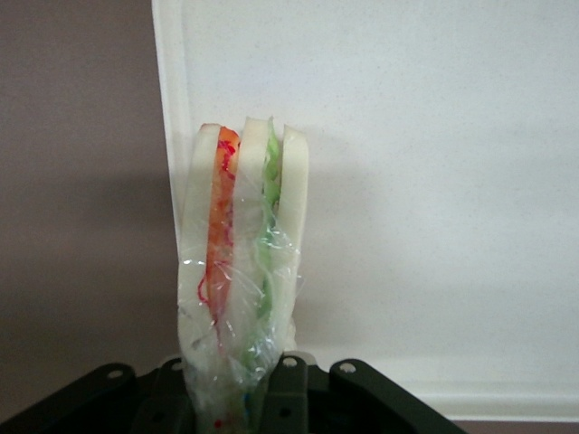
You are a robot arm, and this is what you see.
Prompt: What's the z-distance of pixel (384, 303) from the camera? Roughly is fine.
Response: 213 mm

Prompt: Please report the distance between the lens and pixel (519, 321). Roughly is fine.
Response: 213 mm

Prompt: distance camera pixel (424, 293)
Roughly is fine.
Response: 211 mm

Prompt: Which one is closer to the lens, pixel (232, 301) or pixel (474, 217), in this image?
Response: pixel (232, 301)

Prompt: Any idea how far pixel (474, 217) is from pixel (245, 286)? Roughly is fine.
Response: 148 mm

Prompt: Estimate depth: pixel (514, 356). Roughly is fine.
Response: 218 mm

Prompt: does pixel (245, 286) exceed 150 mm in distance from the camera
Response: no

